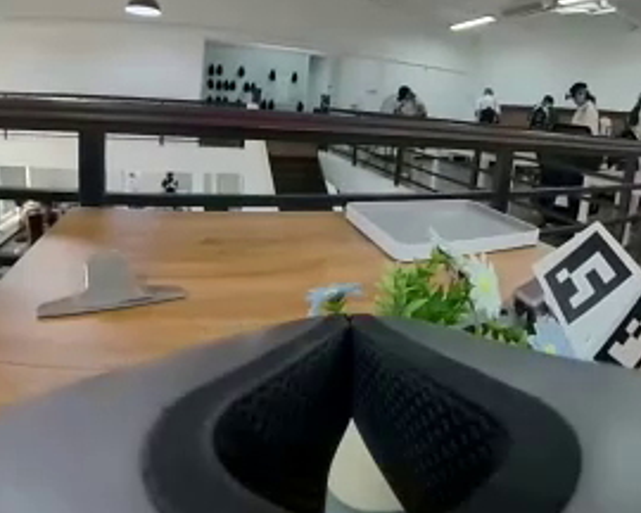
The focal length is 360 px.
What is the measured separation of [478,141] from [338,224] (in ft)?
1.962

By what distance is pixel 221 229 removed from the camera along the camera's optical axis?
70.1cm

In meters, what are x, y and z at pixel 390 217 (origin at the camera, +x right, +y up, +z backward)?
(0.162, 0.087, -0.826)

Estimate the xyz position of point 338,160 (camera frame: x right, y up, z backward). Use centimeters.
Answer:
(28.7, 158.2, -582.7)

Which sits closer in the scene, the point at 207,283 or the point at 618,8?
the point at 207,283

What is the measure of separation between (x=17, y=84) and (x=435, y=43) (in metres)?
7.330

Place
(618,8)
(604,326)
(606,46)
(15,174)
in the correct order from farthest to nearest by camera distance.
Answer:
(15,174) → (606,46) → (618,8) → (604,326)

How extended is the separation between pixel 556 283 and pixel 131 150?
6.168 metres

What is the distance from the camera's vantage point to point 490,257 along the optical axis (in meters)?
0.681

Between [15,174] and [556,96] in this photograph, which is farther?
[15,174]

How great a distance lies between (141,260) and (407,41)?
6214mm

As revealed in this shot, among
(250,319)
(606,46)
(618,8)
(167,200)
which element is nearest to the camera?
(250,319)

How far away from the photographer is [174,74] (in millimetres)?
5325

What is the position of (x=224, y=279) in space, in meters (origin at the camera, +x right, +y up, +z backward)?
(-0.138, -0.035, -0.531)

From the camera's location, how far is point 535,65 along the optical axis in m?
4.575

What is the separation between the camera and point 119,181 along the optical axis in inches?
212.96

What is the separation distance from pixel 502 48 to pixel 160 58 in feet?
19.421

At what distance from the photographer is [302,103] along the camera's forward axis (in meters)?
6.038

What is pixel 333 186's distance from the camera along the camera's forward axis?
6007mm

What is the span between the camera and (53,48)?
450.9 cm

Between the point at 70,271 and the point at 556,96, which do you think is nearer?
the point at 70,271

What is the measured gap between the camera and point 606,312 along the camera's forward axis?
0.185 meters

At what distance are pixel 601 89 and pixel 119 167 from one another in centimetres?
754.5
